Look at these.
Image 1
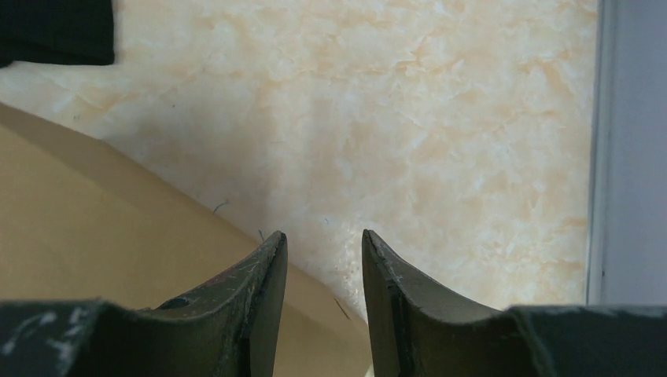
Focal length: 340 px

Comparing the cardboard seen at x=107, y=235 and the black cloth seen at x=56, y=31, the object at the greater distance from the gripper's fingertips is the black cloth.
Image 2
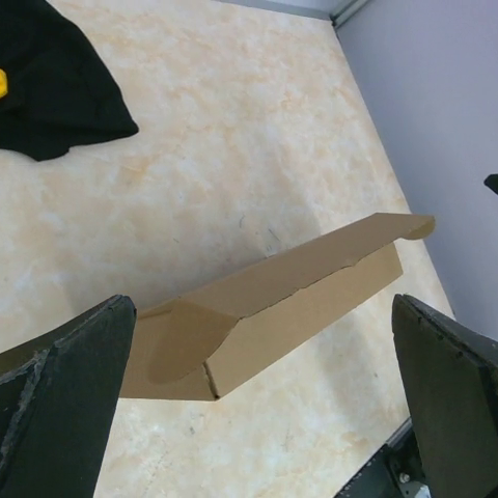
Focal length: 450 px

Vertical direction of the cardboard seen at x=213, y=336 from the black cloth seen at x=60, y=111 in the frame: down
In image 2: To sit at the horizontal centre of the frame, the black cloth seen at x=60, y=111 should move right.
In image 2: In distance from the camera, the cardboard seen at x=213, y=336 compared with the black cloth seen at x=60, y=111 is closer.
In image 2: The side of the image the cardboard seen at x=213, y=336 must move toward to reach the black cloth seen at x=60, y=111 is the left.
